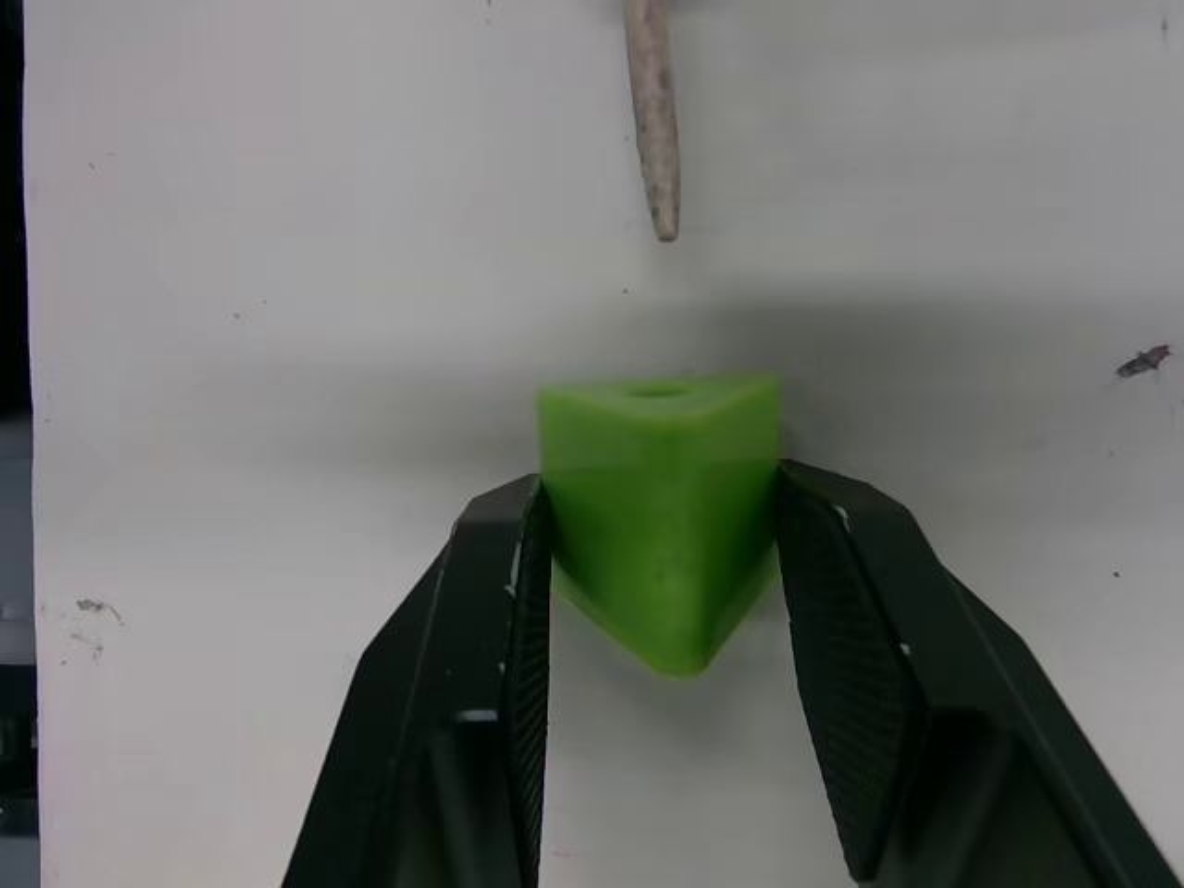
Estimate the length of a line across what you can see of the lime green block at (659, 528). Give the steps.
True size ≈ 2.8 cm
Endpoints: (555, 533), (773, 523)
Size in pixels = √((773 − 555)² + (533 − 523)²) = 218 px
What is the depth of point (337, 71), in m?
0.109
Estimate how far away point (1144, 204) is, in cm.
9.6
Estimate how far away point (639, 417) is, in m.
0.077
